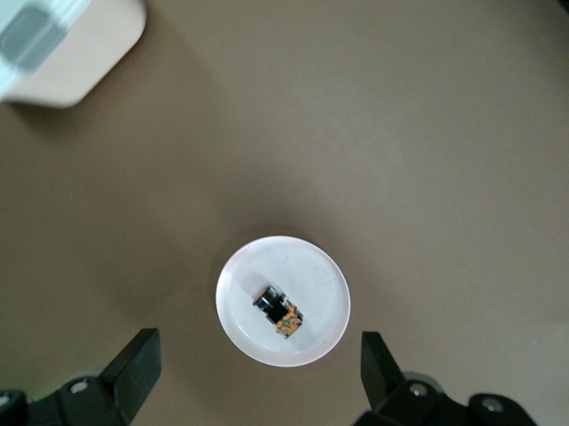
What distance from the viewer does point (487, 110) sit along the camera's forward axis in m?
0.427

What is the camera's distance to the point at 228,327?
486 mm

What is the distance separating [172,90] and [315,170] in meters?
0.228

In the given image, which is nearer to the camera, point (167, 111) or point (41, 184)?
point (167, 111)

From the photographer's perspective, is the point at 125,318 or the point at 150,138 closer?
the point at 150,138

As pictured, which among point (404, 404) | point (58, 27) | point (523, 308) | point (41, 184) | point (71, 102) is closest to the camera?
point (404, 404)

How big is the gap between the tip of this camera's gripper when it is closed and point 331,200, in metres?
0.317

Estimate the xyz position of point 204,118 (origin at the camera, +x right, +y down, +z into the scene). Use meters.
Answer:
(-0.113, -0.133, 0.473)

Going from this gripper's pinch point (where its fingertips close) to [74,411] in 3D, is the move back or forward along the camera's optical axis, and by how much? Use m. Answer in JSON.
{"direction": "back", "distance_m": 0.068}

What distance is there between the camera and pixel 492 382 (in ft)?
1.510

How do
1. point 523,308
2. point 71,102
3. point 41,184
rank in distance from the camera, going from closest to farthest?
point 523,308 < point 71,102 < point 41,184

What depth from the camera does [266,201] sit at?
0.474 metres

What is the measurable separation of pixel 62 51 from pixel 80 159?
0.174 meters

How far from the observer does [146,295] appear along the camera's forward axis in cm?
51.2

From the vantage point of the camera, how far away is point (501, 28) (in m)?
0.416

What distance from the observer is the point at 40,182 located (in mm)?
515

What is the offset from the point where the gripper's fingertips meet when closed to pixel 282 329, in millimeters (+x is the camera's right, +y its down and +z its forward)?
(5, 94, 296)

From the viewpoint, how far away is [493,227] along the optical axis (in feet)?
1.442

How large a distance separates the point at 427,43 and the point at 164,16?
0.350 meters

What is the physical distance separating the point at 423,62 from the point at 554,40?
151 mm

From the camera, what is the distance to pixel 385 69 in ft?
1.434

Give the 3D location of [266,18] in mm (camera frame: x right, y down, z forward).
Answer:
(-27, -259, 449)

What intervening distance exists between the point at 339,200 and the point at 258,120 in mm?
153

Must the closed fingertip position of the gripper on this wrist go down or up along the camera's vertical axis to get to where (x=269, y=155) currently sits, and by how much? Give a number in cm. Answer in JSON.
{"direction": "up", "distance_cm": 14.0}

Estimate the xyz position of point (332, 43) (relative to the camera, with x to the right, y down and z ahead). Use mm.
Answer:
(59, -222, 442)

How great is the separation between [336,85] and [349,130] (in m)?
0.060
